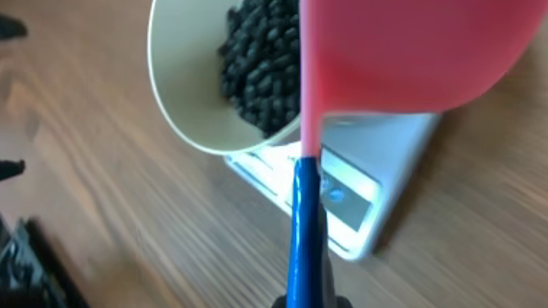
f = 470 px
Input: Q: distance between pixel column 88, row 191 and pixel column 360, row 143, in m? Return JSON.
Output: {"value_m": 0.394}
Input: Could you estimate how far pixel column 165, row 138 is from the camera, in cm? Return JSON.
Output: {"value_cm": 48.2}
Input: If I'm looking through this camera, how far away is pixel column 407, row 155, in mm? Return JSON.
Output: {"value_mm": 283}
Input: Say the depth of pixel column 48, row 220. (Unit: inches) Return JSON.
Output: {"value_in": 25.3}
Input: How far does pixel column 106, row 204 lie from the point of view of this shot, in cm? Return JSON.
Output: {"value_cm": 55.0}
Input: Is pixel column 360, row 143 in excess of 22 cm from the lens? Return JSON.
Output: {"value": true}
